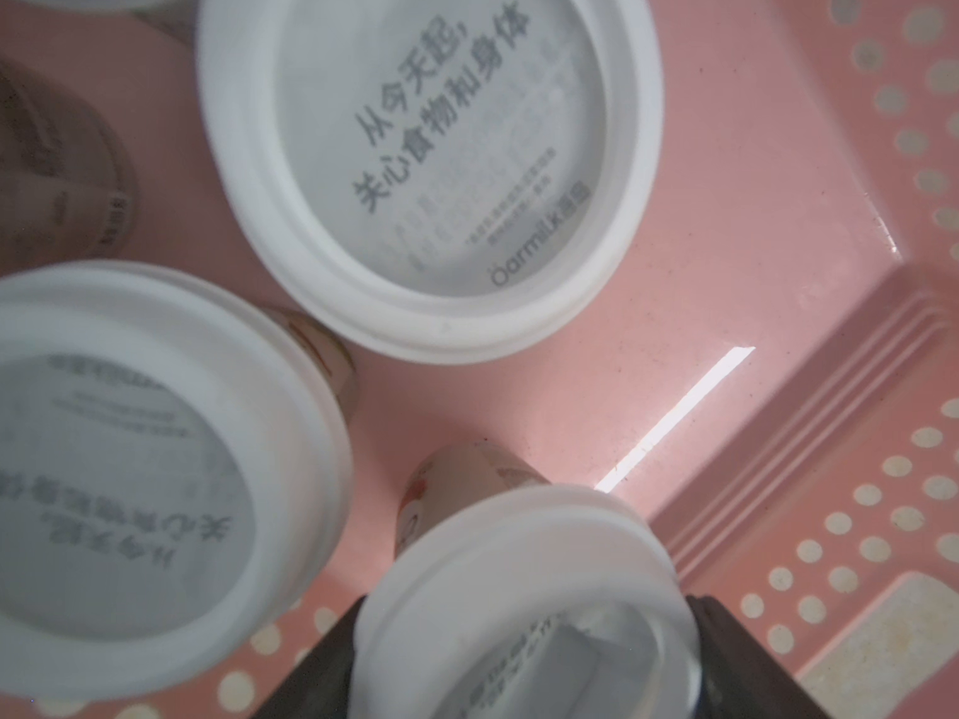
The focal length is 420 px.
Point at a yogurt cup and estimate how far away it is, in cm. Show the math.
Position in the image: (431, 110)
Edge pixels: (218, 165), (656, 165)
Apparent size = 656 − 218 = 438 px
Real size ≈ 5.9 cm
Depth = focal length × real size ÷ apparent size = 420 × 5.9 ÷ 438 = 5.7 cm
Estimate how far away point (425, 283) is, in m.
0.06
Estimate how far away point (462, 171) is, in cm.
6.2
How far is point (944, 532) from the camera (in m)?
0.14
